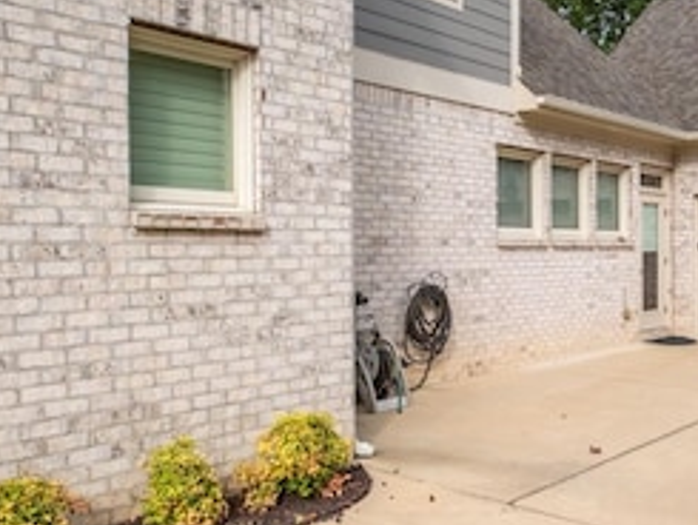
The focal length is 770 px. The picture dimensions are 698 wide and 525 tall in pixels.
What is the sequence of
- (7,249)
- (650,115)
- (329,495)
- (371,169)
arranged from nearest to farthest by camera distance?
(7,249) → (329,495) → (371,169) → (650,115)

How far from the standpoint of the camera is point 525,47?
31.0ft

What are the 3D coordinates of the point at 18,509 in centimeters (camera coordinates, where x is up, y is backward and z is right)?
(-100, -357, -127)

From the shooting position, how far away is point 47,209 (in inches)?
153

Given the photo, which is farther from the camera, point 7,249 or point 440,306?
point 440,306

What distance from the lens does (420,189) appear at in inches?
296

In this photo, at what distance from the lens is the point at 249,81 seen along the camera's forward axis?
4573mm

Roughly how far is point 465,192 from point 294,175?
354 centimetres

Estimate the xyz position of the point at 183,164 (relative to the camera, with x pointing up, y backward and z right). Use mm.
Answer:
(531, -4507, -815)

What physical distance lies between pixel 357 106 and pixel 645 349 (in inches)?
206

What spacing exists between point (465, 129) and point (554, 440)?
3.75m

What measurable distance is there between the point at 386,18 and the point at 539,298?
11.7ft

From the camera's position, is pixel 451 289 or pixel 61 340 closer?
pixel 61 340

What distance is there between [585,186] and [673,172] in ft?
7.77

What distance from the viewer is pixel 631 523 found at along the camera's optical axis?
3639mm

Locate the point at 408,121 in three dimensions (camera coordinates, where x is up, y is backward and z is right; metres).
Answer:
(1.35, -7.42, 0.63)

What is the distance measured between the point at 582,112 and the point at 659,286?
12.1 ft

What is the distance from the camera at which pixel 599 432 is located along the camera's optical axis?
543cm

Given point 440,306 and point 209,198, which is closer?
point 209,198

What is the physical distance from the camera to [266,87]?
4573 mm

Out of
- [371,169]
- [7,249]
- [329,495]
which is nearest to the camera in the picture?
[7,249]

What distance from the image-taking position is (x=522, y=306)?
853 centimetres

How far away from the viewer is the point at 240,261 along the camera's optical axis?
452 centimetres
